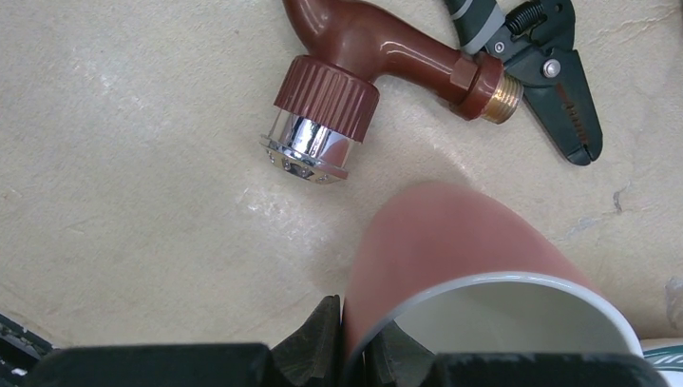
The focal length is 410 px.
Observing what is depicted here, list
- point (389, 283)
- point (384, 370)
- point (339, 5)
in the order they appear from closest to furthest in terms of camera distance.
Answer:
point (384, 370) < point (389, 283) < point (339, 5)

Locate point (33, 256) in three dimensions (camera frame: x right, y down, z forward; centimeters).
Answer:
(-14.9, 3.0, 20.4)

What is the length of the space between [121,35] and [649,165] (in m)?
0.250

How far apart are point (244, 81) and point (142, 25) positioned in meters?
0.046

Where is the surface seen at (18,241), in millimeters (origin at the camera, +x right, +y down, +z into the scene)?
(-154, 23, 201)

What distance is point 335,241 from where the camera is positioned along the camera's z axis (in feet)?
0.671

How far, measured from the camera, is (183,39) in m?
0.175

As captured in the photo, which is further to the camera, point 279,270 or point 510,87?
point 279,270

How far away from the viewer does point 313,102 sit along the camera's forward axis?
0.492 ft

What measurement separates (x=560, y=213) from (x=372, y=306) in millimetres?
143

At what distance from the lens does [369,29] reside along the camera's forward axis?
0.154 meters

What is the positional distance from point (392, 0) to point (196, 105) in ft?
0.312

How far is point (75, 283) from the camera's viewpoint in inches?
8.23

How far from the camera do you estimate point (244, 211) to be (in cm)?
19.9

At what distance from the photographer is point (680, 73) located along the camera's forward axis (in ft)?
0.598

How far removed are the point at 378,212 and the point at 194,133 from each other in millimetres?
90

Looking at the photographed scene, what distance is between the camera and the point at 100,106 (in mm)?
183

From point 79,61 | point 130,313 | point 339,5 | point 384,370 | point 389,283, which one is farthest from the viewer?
point 130,313

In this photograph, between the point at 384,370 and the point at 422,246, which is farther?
the point at 422,246

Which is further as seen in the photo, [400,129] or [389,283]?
[400,129]

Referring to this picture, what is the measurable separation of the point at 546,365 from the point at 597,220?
0.207m

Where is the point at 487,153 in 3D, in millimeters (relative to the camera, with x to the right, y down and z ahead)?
(69, -19, 192)

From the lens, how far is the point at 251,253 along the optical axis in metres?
0.206
